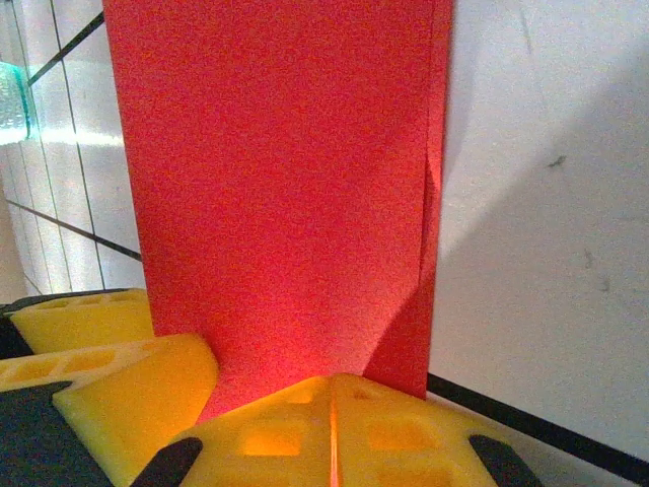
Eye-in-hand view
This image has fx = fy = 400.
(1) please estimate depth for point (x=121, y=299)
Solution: About 14.9 cm
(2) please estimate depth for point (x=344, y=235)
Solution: About 8.2 cm
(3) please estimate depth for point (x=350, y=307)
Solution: About 8.5 cm
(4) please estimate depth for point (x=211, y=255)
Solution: About 11.2 cm
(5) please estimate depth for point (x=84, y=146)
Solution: About 21.4 cm
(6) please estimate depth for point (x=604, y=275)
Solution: About 5.2 cm
